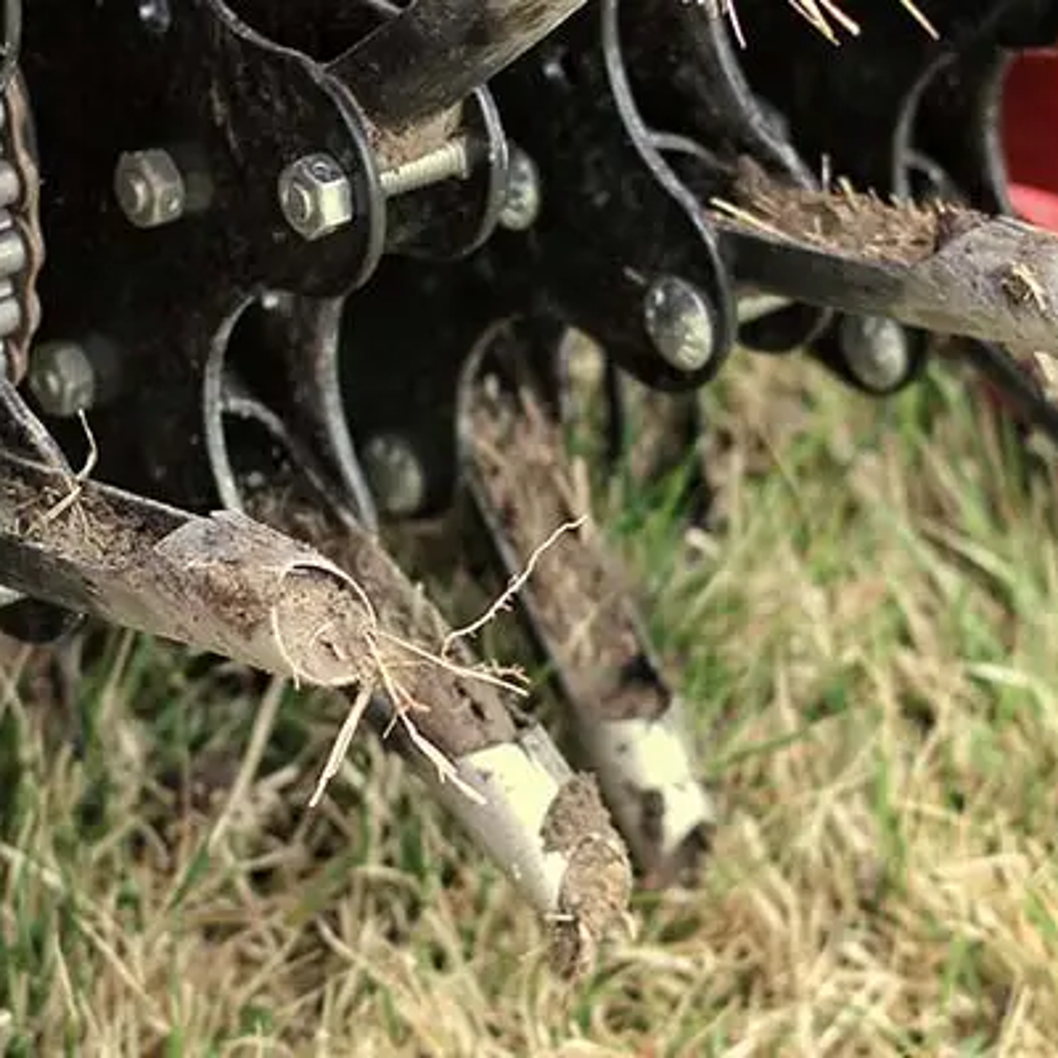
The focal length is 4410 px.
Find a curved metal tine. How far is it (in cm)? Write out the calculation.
Position in the image: (458, 718)
Opposite edges: (231, 406), (612, 935)
Span in pixels = √((612 - 231)² + (935 - 406)²) = 652 px
Real span ≈ 12.0 cm
Distance from the camera = focal length × real span / span in pixels = 4410 × 12.0 / 652 = 81.2 cm
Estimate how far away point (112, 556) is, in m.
0.776
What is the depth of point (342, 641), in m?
0.741
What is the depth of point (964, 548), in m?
1.112
